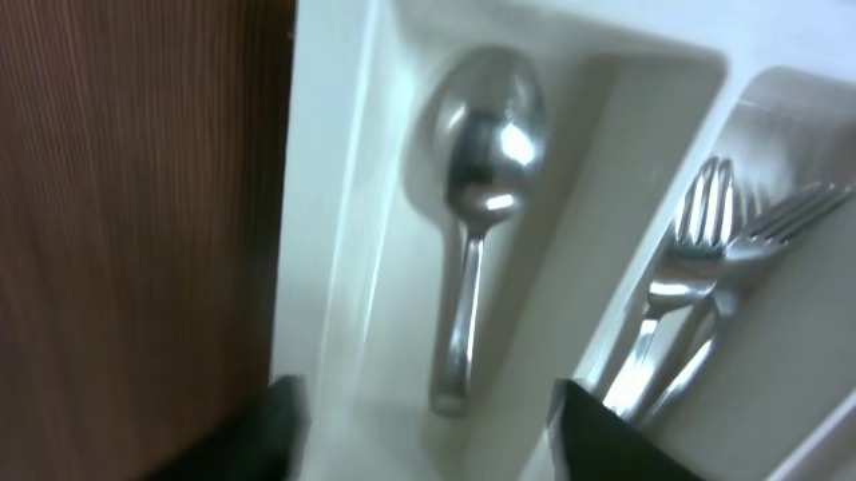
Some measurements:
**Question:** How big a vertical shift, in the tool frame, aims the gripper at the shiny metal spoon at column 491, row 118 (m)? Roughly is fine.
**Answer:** Roughly 0.04 m up.

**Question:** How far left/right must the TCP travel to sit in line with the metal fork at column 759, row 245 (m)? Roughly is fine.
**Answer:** It's 0.14 m to the right.

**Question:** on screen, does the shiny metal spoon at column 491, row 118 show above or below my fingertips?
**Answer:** In the picture, the shiny metal spoon at column 491, row 118 is above the fingertips.

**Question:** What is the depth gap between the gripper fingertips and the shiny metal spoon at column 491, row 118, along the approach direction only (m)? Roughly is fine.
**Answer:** 0.10 m forward.

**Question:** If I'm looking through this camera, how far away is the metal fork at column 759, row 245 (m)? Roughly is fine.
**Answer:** The depth is 0.19 m.

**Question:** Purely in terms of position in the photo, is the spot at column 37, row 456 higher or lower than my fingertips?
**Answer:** The spot at column 37, row 456 is lower in the photo.

